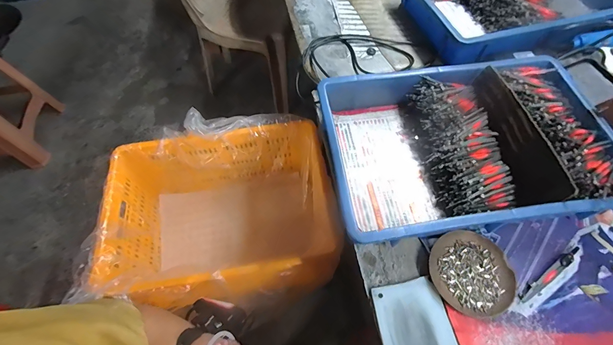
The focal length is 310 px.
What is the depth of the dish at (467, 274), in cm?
43.5
